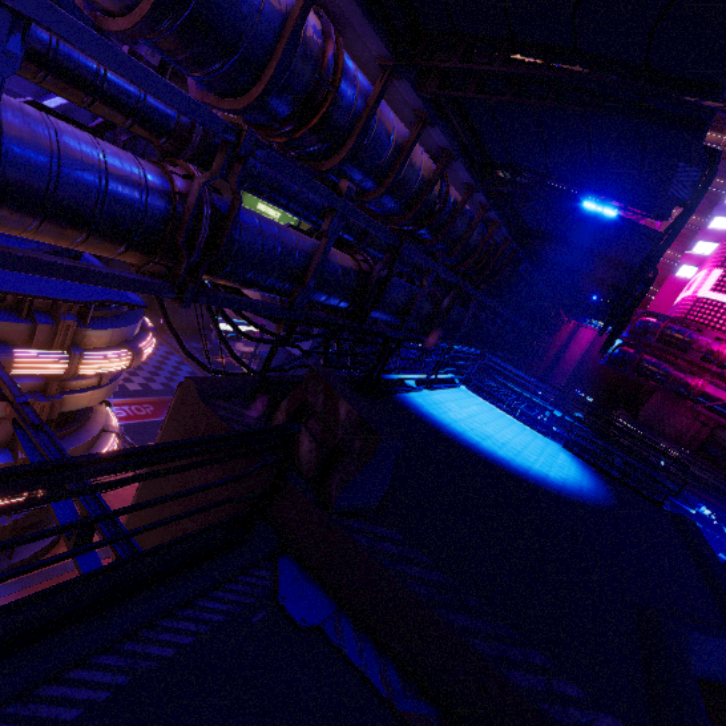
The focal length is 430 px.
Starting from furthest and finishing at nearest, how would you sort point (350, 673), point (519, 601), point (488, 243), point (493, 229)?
point (488, 243) > point (493, 229) > point (519, 601) > point (350, 673)

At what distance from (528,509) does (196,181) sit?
655 cm

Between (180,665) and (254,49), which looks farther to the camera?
(254,49)

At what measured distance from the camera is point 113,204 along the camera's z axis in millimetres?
4906

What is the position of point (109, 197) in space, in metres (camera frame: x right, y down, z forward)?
(-2.89, -1.89, 4.85)

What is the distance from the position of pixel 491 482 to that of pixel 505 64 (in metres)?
6.34

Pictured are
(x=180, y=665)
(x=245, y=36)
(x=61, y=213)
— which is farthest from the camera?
(x=245, y=36)

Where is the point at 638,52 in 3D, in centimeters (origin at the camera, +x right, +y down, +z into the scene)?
(311, -350, 489)

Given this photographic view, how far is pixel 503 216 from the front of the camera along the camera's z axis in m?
13.5

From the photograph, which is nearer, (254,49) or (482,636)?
(482,636)

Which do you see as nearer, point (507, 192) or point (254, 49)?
point (254, 49)

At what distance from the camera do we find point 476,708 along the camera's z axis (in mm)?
3234

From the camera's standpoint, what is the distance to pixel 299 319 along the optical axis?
16.5 ft

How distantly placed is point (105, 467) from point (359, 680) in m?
2.61

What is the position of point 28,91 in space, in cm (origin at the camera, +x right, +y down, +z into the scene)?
(-716, -581, 909)

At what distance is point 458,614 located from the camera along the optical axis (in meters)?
3.54

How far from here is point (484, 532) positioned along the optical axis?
201 inches

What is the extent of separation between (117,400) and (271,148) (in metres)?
26.7

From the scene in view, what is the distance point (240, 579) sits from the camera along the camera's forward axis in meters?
3.64

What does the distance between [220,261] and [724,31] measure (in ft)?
20.5

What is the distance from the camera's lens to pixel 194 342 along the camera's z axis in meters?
44.1

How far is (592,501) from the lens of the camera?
844 centimetres

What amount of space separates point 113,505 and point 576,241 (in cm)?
2250
